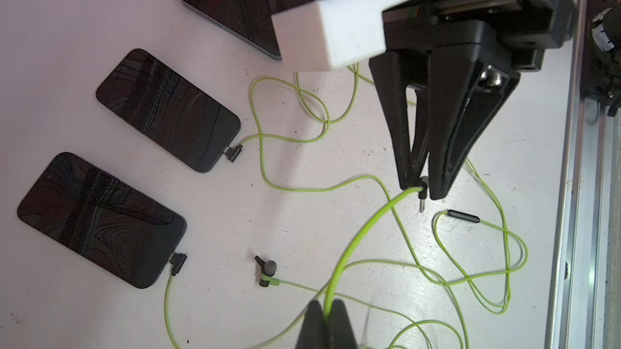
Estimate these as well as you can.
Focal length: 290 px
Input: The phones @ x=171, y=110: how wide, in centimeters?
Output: 7.1 centimeters.
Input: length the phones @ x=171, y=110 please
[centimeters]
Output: 15.0 centimeters.
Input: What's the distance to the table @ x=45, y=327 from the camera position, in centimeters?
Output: 26.1 centimeters.
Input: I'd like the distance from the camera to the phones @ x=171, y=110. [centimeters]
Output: 31.3 centimeters.
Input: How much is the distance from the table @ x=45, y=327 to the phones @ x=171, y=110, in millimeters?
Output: 220 millimeters.
